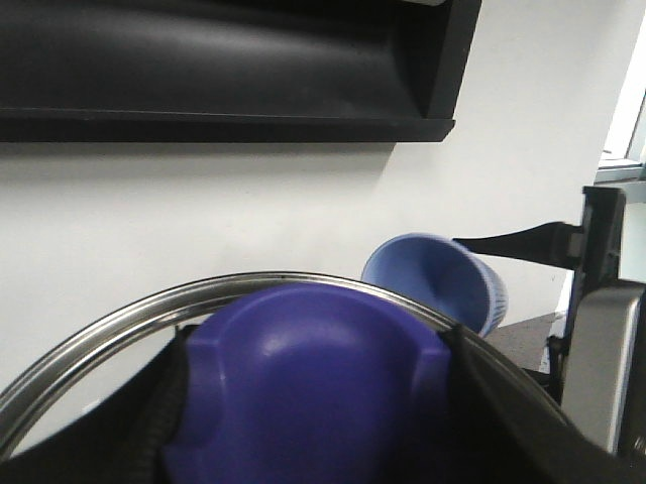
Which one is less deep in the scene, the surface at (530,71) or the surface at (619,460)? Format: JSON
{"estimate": "surface at (619,460)"}
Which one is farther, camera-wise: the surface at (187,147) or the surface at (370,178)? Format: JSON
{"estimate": "surface at (370,178)"}
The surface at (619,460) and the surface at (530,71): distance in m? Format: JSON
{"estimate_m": 0.593}
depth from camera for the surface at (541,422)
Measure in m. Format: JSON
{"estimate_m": 0.082}
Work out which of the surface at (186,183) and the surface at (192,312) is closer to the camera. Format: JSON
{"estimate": "surface at (192,312)"}
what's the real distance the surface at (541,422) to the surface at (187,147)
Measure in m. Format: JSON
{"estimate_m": 0.380}
